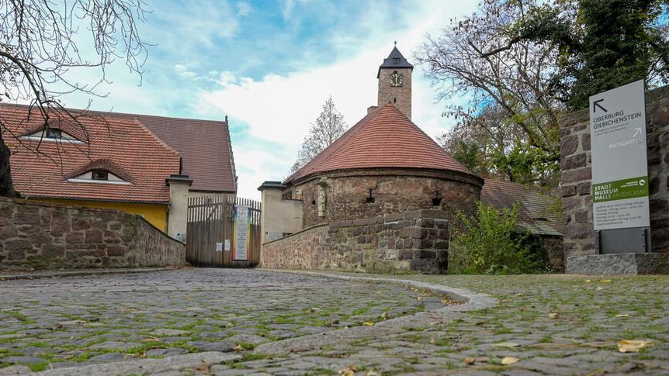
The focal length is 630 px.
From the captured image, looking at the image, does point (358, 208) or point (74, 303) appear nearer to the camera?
point (74, 303)

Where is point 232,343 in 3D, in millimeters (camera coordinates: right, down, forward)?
(-577, 877, 3564)

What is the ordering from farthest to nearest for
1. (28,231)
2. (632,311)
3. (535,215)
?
1. (535,215)
2. (28,231)
3. (632,311)

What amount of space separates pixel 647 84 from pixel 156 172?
19.3m

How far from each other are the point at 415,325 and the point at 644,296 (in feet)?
7.91

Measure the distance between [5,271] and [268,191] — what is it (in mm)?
17620

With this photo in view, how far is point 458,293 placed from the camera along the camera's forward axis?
6292 mm

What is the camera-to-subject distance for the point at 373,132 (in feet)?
96.6

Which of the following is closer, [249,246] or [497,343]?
[497,343]

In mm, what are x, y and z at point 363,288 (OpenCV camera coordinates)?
(393, 1361, 8512)

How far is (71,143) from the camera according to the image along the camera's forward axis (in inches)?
1034

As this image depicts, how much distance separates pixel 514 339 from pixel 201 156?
36535 millimetres

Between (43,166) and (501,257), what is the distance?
65.4ft

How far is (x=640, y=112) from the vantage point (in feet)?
28.5

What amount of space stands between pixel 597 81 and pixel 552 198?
7065 mm

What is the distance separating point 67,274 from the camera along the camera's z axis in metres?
10.6

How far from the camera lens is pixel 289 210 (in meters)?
28.9

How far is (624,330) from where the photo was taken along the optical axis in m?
3.26

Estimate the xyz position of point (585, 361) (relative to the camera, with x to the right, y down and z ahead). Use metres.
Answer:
(1.01, 0.70, 2.52)

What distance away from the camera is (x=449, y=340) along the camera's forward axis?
325 centimetres

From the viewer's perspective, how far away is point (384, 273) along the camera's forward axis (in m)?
12.6

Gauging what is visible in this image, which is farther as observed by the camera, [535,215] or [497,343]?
[535,215]

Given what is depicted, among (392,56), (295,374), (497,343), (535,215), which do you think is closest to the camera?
(295,374)
